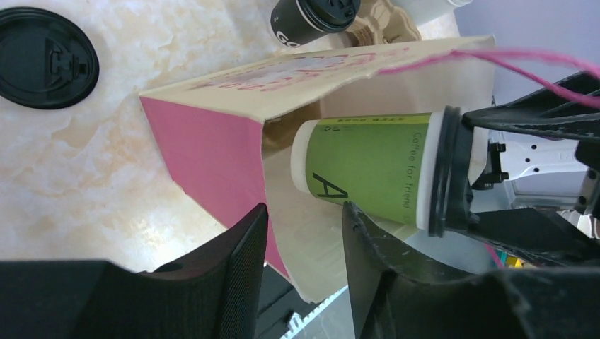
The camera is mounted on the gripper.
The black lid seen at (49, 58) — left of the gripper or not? yes
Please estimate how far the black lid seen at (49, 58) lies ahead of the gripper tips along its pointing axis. 19.1 centimeters or so.
